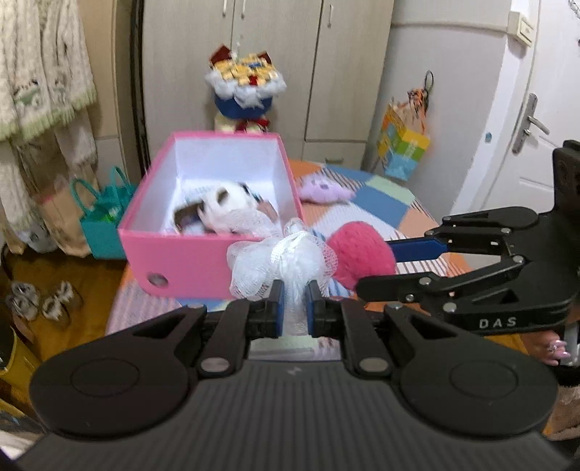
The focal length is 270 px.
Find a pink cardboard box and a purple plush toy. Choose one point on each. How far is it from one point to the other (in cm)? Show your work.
Pink cardboard box: at (172, 263), depth ≈ 27.9 cm
Purple plush toy: at (317, 188), depth ≈ 50.3 cm
Difference across the image ≈ 21.0 cm
Depth difference = 50.3 - 27.9 = 22.4 cm
Straight-line distance = sqrt(difference across the image^2 + depth difference^2) = sqrt(21.0^2 + 22.4^2) = 30.7 cm
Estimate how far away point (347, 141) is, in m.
1.31
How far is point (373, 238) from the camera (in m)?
0.19
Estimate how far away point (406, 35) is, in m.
0.93
